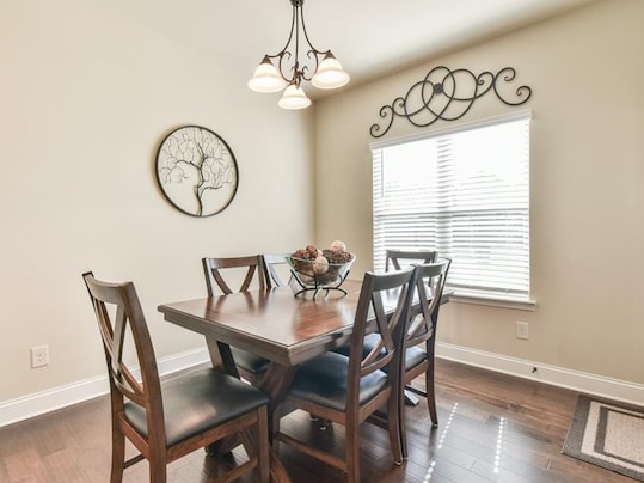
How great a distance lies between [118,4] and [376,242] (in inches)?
111

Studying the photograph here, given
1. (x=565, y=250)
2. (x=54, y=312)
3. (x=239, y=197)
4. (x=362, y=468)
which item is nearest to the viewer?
(x=362, y=468)

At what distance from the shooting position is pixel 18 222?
6.72ft

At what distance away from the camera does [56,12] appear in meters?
2.19

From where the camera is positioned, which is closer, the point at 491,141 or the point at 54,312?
the point at 54,312

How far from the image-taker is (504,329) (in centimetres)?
284

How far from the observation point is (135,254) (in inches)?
102

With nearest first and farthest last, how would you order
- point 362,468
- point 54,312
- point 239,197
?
point 362,468, point 54,312, point 239,197

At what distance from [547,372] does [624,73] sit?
2.06 m

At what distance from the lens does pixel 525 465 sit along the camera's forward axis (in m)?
1.72

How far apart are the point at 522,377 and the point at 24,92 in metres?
3.88

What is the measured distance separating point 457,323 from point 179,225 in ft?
8.09

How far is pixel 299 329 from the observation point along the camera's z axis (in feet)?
4.38

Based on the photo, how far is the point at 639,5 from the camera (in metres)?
2.33

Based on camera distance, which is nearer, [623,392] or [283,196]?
[623,392]

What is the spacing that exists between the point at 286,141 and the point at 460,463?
10.2ft

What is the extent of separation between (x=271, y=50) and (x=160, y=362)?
106 inches

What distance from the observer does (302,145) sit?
3953 millimetres

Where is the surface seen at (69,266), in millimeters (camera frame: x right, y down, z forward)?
(-1662, 162, 2251)

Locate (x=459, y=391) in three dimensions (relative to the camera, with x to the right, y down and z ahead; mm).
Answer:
(945, 1040, 2496)

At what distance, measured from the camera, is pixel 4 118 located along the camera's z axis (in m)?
2.00

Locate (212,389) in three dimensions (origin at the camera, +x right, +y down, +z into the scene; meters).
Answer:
(-0.44, 0.59, 1.39)

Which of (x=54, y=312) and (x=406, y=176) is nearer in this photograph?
(x=54, y=312)
